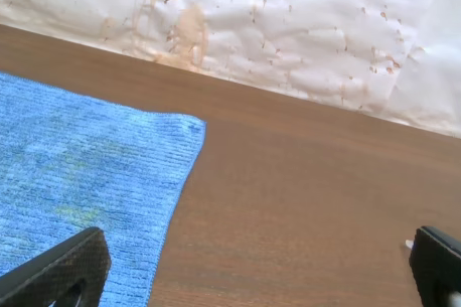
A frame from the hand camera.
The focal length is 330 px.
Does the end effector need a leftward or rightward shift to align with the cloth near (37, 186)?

Left, judging by the image.

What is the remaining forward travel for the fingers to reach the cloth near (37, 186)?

159 mm forward.

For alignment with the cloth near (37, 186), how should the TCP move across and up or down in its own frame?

It's 209 mm left and 109 mm down.

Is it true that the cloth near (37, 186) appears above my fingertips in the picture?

Yes.

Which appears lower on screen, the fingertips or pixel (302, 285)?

Pixel (302, 285) is lower in the picture.

